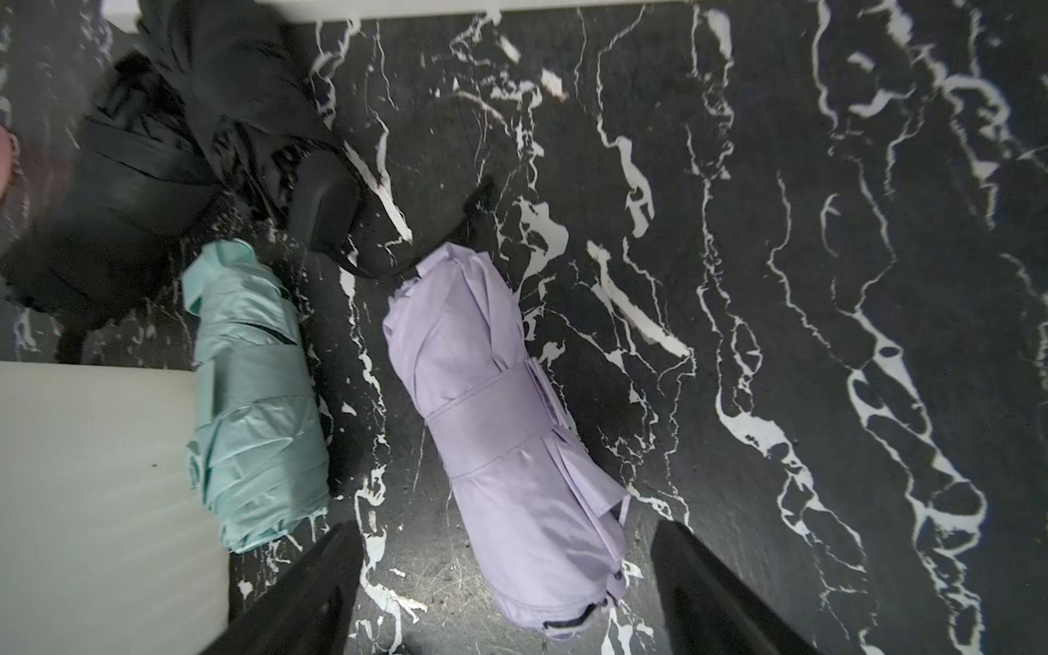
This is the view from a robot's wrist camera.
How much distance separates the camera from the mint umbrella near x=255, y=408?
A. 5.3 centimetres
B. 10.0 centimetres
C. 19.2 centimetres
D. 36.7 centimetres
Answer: C.
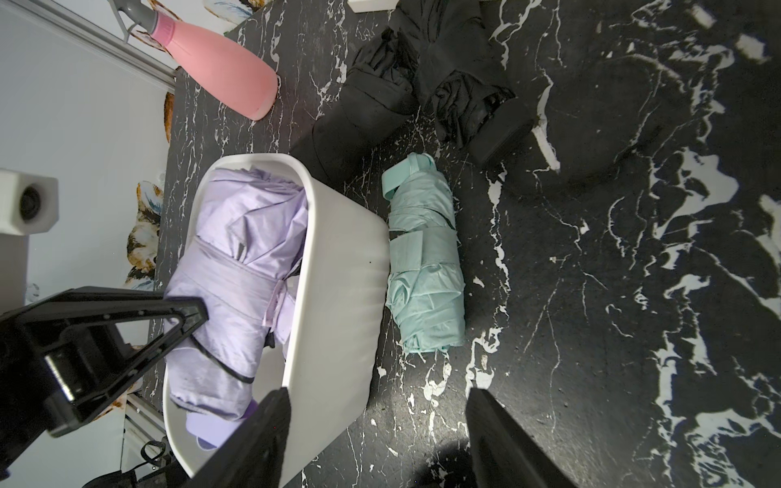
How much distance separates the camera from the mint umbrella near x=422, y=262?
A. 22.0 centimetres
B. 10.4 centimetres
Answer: A.
